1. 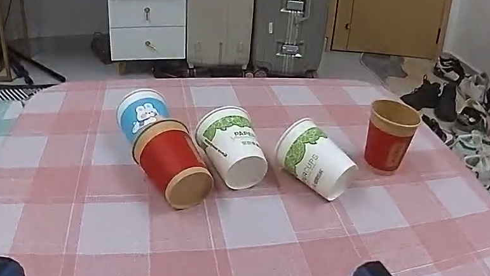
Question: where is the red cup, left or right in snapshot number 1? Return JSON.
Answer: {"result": "left"}

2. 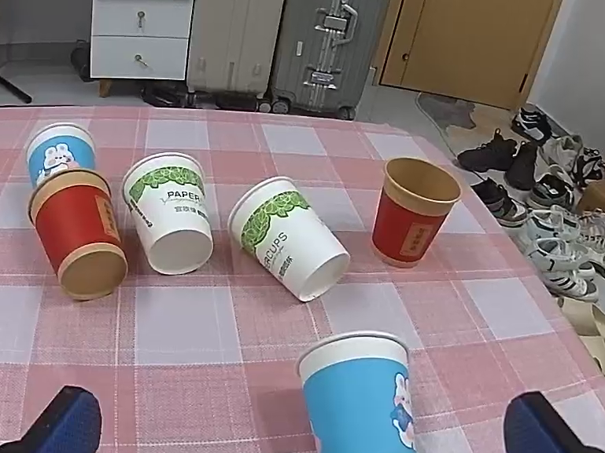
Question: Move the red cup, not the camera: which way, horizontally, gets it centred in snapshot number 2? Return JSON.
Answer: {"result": "left"}

